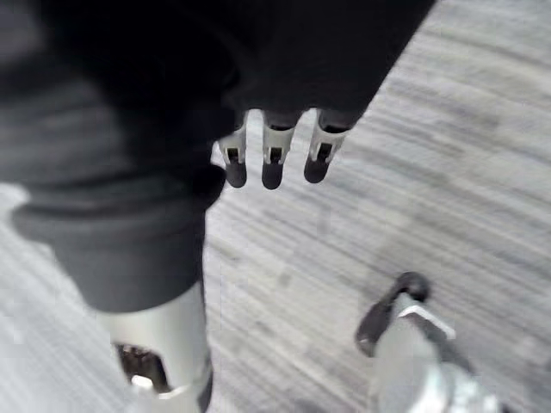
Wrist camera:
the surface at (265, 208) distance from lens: 62.2 centimeters
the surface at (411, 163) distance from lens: 54.4 centimeters
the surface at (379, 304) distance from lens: 48.7 centimeters
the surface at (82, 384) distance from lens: 72.6 centimeters
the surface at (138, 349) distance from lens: 6.6 centimeters
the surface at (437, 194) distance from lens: 52.0 centimeters
